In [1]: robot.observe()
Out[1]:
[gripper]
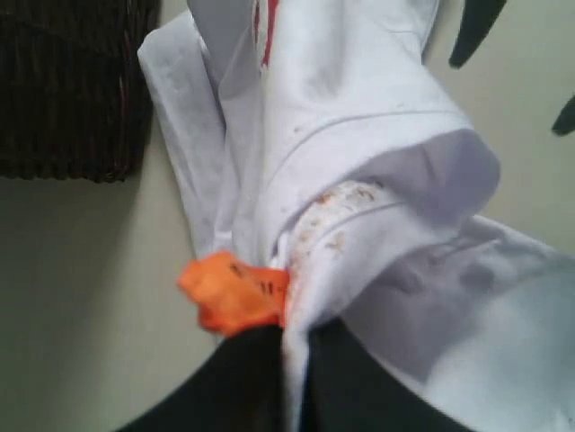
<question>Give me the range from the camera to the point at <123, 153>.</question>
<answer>40.2cm.</answer>
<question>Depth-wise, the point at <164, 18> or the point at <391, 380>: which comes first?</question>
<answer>The point at <391, 380>.</answer>
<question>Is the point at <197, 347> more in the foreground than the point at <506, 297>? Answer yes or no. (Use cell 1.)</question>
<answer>No.</answer>
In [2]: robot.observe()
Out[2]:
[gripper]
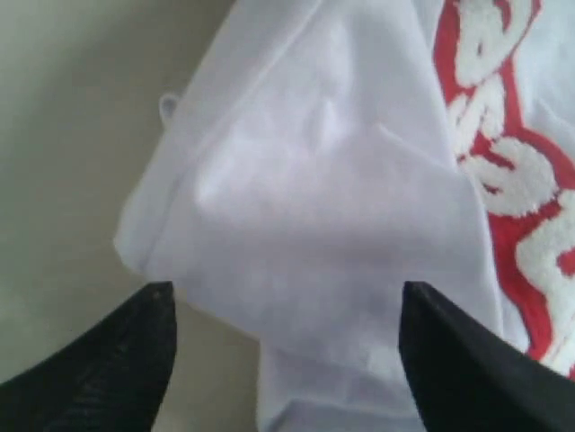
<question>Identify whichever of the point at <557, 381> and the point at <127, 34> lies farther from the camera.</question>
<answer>The point at <127, 34>.</answer>
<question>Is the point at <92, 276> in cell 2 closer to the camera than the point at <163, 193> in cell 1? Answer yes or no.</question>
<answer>Yes.</answer>
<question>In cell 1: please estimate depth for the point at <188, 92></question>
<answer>36.3cm.</answer>
